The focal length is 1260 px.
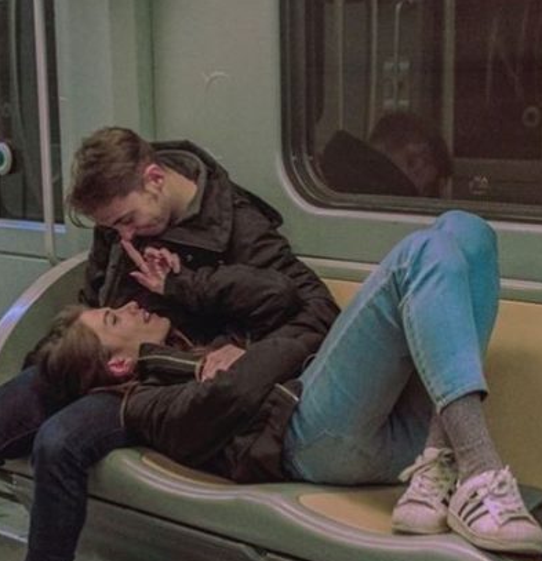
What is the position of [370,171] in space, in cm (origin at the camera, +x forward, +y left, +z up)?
(295, -23, 25)

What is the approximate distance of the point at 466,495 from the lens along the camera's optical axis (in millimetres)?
2156

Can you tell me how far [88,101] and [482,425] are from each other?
1.57m

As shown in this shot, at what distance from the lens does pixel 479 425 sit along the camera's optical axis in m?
2.22

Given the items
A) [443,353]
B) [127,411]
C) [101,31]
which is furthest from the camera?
[101,31]

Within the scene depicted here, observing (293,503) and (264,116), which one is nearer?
(293,503)

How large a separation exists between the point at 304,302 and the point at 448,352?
0.60m

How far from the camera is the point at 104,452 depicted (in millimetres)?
2671

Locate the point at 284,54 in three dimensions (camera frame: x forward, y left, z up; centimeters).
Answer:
(300, -3, 54)

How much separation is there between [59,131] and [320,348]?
126 cm

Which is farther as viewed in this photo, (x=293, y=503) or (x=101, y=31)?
(x=101, y=31)

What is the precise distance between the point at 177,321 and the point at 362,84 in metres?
0.70

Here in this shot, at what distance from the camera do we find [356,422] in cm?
245

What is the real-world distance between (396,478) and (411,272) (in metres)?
0.47

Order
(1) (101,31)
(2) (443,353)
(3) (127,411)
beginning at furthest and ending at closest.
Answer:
(1) (101,31) > (3) (127,411) > (2) (443,353)

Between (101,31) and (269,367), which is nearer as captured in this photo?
(269,367)

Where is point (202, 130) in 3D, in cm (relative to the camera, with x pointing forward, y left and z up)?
(319, 18, 38)

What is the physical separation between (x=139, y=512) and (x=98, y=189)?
28.0 inches

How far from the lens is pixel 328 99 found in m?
2.99

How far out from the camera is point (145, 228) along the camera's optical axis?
2.84 meters

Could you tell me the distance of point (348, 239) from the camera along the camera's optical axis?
2946 millimetres

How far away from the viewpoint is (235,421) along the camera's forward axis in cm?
252

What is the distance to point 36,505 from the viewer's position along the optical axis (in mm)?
2649
